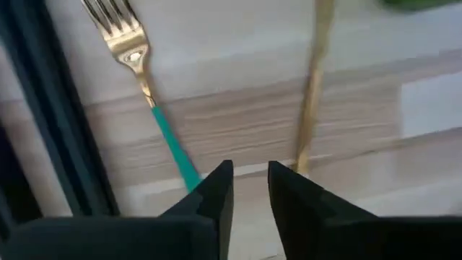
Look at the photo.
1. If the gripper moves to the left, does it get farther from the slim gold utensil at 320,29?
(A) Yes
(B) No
(A)
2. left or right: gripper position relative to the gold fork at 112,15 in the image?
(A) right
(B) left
(A)
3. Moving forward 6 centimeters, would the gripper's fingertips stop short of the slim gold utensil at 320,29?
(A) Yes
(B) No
(A)
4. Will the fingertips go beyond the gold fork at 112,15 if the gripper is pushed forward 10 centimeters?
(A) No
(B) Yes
(B)
